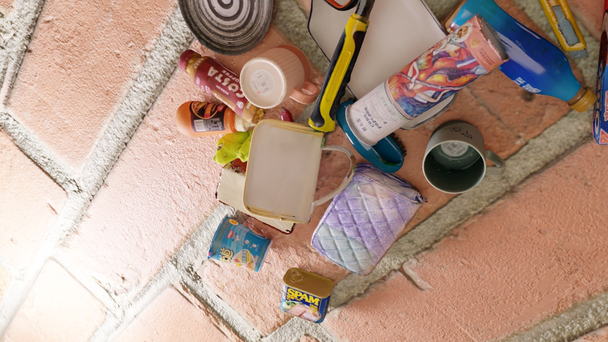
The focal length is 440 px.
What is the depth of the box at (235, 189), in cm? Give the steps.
Opposite edges: (230, 162), (288, 234)
True size ≈ 17.4 cm
Apparent size = √((288 − 230)² + (234 − 162)²) = 92 px
Depth = focal length × true size ÷ apparent size = 440 × 17.4 ÷ 92 = 83.2 cm
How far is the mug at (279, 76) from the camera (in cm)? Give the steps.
Opposite edges: (240, 87), (319, 87)
True size ≈ 12.4 cm
Apparent size = 319 − 240 = 79 px
Depth = focal length × true size ÷ apparent size = 440 × 12.4 ÷ 79 = 69.1 cm
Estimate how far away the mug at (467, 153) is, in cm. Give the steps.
Opposite edges: (422, 164), (505, 164)
True size ≈ 12.3 cm
Apparent size = 505 − 422 = 83 px
Depth = focal length × true size ÷ apparent size = 440 × 12.3 ÷ 83 = 65.2 cm
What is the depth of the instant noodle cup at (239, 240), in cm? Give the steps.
Opposite edges: (213, 235), (265, 257)
True size ≈ 11.3 cm
Apparent size = √((265 − 213)² + (257 − 235)²) = 56 px
Depth = focal length × true size ÷ apparent size = 440 × 11.3 ÷ 56 = 88.8 cm
